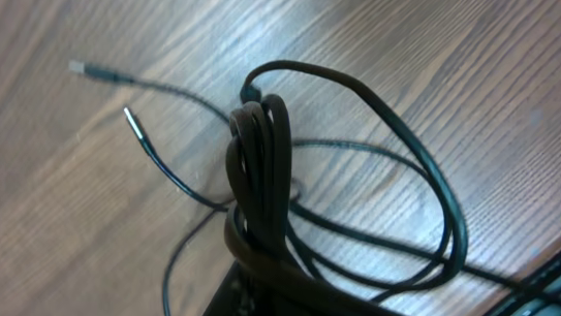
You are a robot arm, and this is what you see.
Q: How far is the surface at [538, 165] from the surface at [304, 107]? Round it.
A: about 21 centimetres
Q: Range to the surface at [406, 225]? Round it.
A: about 30 centimetres
Q: In this picture, how far from the camera is the surface at [538, 165]? Round it.
A: about 30 centimetres
Q: Find the depth of the surface at [304, 107]. Round it.
A: about 28 centimetres
Q: the camera and the surface at [552, 27] more than 70 centimetres apart? True or false?
A: false
Q: Tell me the distance from the viewpoint to the surface at [532, 310]. Round it.
A: about 30 centimetres
Q: What is the Euclidean distance between the surface at [532, 310] and the surface at [406, 225]? Round it.
A: about 13 centimetres
